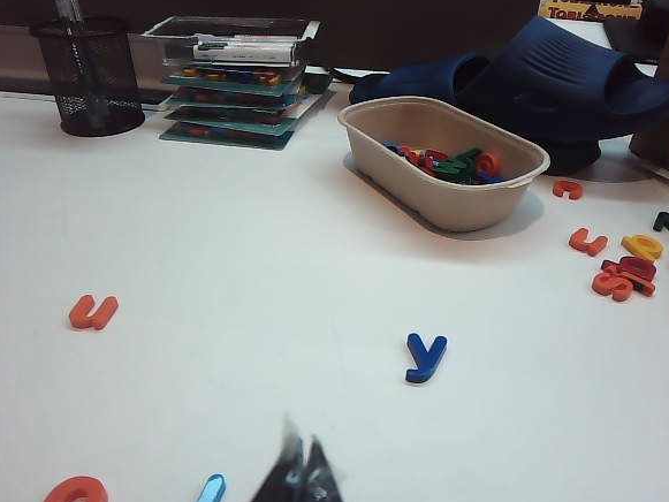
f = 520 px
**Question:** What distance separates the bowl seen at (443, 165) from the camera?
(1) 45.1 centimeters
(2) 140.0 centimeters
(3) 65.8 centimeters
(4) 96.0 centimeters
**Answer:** 1

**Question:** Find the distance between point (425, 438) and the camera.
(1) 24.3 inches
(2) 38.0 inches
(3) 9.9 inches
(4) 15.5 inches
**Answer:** 3

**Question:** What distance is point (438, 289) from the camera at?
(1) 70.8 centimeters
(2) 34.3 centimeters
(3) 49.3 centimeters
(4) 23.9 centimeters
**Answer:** 2

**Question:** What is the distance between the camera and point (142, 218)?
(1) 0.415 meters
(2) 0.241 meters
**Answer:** 1

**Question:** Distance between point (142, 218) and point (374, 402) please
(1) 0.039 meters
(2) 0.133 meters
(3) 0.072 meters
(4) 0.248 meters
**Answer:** 4

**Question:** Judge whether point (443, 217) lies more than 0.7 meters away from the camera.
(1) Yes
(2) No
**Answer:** 2

